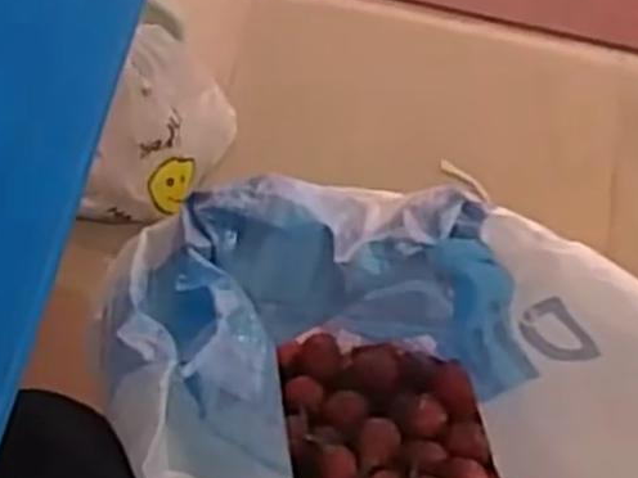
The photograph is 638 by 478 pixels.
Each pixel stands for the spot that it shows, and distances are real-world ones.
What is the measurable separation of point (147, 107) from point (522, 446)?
558 mm

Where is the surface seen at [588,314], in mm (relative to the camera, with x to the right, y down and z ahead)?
(181, 52, 766)

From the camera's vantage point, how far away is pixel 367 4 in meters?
1.462

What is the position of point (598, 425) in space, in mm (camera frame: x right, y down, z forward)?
(199, 139, 814)

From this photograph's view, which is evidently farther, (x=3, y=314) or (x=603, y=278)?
(x=603, y=278)

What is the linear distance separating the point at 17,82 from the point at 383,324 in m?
0.578

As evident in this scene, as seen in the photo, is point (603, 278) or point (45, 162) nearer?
point (45, 162)

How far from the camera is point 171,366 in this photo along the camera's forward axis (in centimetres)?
69.6

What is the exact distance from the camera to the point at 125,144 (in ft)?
3.710

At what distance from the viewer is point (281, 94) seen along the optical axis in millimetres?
1398

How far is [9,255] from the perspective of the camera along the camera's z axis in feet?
1.483

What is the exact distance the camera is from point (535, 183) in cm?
140.7

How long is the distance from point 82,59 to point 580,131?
1.023m

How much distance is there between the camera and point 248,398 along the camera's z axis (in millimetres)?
758

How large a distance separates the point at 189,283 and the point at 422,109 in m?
0.730

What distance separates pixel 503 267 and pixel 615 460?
16.4 cm

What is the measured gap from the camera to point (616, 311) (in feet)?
2.482

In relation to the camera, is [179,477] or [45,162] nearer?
[45,162]

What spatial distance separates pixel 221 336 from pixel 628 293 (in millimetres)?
282

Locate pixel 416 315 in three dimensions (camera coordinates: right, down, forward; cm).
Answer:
(8.6, 7.3, 100.6)

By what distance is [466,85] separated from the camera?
4.740 feet
